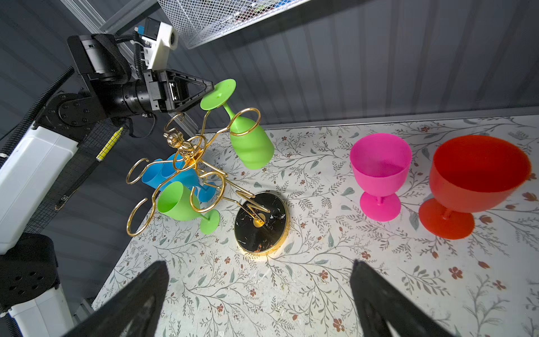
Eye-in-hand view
**If you index the photo as a matrix with rows counted from the top, does the pink plastic goblet located at column 380, row 153 sit in a later row than the disc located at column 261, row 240?**
no

**If this photo were rotated 90 degrees counterclockwise, would the pink plastic goblet located at column 380, row 153 be below or above the disc?**
above

**If this photo were placed immediately to the right of another photo, would the red plastic goblet located at column 480, row 169 be closer to the join than to this photo's outer edge?**
no

**Which way does the disc slide in the picture if it's pulled away from the pink plastic goblet located at column 380, row 153, right or left?**
left

**To make 'the disc is ___ the camera than the red plastic goblet located at column 480, row 169' false, which would you put in the blank, farther from or closer to?**
closer to

**Suppose the disc and the red plastic goblet located at column 480, row 169 traded spots. Would the disc then be nearer the camera than the red plastic goblet located at column 480, row 169?**
yes

